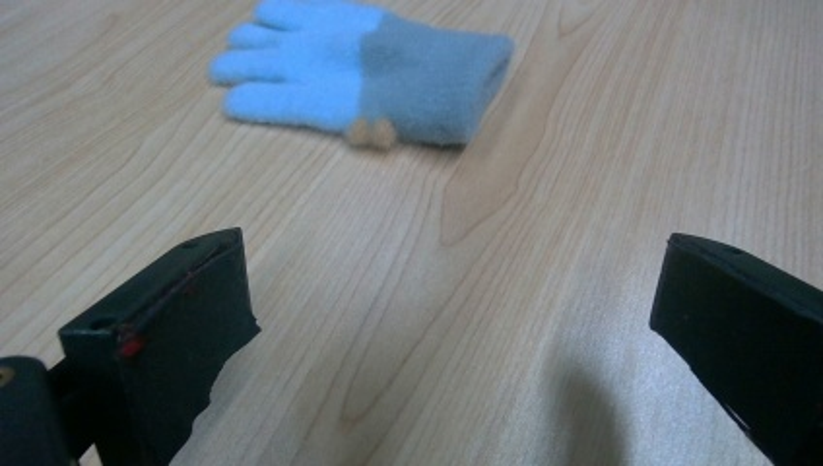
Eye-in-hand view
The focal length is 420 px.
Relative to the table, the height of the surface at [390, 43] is 0.016m.
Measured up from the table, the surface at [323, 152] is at 0.000m.
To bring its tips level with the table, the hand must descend 0.016m.
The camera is 0.114m above the table.
